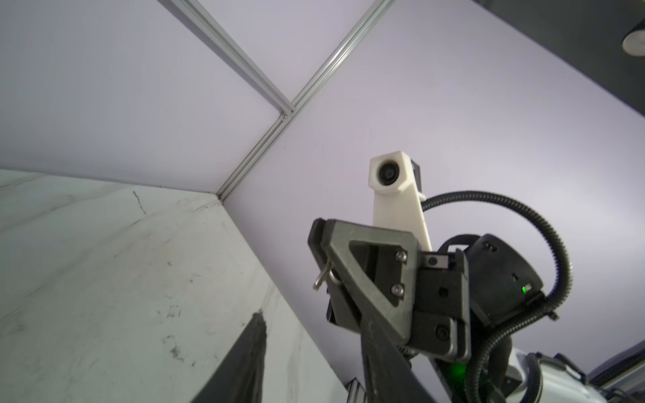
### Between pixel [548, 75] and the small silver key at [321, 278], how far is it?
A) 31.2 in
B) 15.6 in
A) 31.2 in

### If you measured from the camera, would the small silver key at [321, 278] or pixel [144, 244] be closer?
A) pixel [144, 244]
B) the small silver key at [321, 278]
B) the small silver key at [321, 278]

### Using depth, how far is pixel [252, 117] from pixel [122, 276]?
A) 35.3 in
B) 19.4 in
B) 19.4 in

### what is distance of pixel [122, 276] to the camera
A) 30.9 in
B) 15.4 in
B) 15.4 in

